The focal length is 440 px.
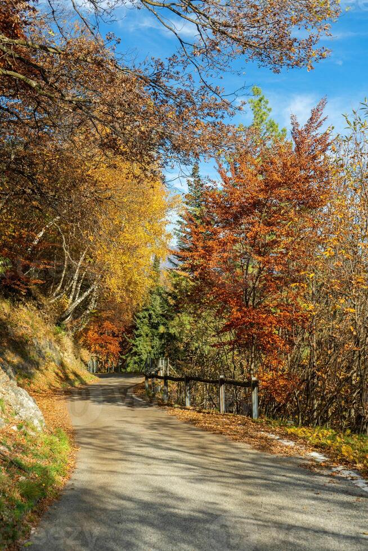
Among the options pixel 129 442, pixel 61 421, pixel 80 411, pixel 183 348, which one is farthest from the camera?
pixel 183 348

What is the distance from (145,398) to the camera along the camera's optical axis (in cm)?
1948

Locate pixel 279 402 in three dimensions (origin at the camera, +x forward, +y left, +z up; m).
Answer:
(14.31, -3.10, -4.14)

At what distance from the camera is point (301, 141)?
15656 mm

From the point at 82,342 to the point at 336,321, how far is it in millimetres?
37740

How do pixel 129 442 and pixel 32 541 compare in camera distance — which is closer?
pixel 32 541

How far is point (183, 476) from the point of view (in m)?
6.82

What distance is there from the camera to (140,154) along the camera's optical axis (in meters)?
8.32

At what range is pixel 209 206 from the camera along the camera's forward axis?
1528 cm

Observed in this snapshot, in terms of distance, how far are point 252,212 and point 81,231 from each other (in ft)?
21.4

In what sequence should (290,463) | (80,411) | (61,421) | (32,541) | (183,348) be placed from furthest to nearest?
(183,348), (80,411), (61,421), (290,463), (32,541)

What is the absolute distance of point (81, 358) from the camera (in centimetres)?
3553

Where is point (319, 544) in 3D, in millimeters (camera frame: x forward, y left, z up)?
(4336, -1332, -2650)

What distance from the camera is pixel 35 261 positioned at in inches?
821

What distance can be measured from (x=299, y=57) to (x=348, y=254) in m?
4.93

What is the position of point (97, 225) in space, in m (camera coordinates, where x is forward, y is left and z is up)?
(9.52, 1.88, 1.09)

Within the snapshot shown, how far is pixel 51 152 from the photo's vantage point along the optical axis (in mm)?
9539

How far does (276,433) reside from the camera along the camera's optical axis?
10.1 m

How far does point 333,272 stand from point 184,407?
723cm

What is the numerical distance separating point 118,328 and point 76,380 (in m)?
26.1

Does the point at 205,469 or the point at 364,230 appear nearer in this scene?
the point at 205,469

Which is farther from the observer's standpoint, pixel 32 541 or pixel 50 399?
pixel 50 399

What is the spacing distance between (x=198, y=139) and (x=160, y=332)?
3479 centimetres
